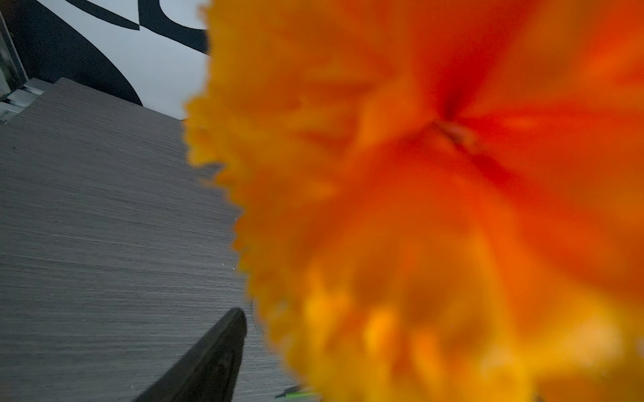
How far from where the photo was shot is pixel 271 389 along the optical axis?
0.259 m

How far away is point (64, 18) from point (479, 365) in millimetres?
514

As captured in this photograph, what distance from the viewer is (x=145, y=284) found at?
252 mm

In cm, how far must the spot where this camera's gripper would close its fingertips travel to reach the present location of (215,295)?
24.2

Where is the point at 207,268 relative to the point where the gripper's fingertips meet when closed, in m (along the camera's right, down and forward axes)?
(-0.157, 0.041, 0.197)

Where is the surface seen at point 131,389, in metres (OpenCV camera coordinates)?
(-0.181, 0.169, 0.207)

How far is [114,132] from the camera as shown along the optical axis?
1.074 ft

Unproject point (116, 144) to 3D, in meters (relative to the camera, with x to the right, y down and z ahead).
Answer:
(-0.303, -0.066, 0.320)

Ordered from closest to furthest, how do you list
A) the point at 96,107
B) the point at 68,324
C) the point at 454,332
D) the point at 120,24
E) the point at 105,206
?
the point at 454,332
the point at 68,324
the point at 105,206
the point at 120,24
the point at 96,107

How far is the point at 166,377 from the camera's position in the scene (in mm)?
61

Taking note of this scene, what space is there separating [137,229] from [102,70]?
0.246 metres

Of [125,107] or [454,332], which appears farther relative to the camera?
[125,107]

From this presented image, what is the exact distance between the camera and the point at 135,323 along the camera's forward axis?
0.758ft

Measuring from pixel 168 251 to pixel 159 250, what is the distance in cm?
1.0

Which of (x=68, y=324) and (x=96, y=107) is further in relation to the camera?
(x=96, y=107)

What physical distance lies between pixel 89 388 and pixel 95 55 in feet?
1.274

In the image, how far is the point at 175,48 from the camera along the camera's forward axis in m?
0.328

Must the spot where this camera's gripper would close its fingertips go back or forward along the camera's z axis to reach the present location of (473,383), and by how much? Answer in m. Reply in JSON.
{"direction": "back", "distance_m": 0.036}

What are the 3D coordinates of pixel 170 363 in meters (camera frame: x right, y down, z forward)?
(-0.161, 0.162, 0.229)

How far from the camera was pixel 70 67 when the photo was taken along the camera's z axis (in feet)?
1.081

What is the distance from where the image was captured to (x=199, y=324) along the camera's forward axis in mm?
257

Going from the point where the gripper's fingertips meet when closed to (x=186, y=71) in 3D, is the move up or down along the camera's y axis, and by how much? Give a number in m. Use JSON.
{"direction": "up", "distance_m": 0.231}

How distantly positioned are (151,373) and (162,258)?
110 mm

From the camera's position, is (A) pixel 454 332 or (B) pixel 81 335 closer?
(A) pixel 454 332

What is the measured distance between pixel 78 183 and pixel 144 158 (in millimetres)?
75

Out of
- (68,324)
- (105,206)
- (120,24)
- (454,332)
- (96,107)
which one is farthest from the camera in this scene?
(96,107)

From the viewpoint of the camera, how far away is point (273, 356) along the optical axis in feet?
0.905
